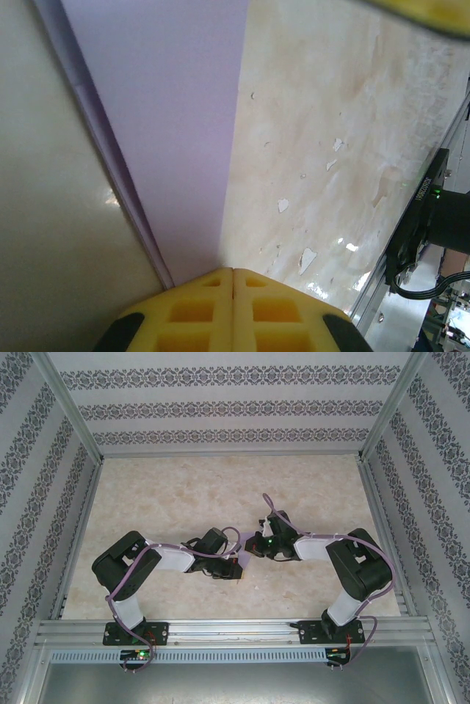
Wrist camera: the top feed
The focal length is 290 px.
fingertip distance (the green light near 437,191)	31.2 cm
